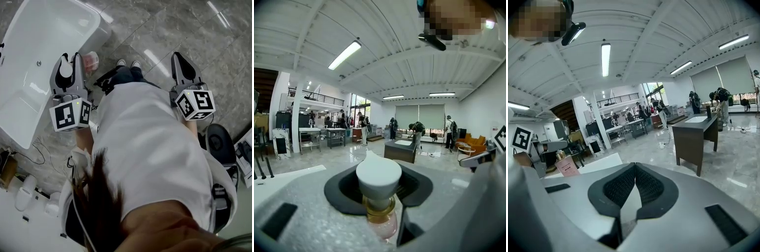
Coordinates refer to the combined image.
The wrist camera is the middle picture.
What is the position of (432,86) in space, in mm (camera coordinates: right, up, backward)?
(2286, 1711, -2612)

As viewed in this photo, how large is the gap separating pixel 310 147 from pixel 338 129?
50.02 inches

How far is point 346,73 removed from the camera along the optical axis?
89.38 inches

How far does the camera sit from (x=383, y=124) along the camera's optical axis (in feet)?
19.339

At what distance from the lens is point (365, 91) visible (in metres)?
4.114

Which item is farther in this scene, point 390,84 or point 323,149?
point 390,84

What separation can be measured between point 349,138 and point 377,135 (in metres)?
2.351

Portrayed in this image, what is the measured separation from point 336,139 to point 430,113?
18.807ft

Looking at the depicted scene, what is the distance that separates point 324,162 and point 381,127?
4.687 meters

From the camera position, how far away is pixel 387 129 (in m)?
5.270

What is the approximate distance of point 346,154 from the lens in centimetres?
230.2

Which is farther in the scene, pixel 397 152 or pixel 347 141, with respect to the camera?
pixel 347 141

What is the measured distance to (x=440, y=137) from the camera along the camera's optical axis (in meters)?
4.106

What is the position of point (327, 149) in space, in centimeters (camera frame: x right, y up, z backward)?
(-202.6, -91.9, -245.5)

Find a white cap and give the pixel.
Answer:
[378, 178]

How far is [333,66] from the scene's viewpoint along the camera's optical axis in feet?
4.803

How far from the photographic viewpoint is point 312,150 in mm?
2080

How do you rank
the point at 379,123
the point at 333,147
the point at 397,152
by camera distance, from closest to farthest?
the point at 397,152 → the point at 333,147 → the point at 379,123
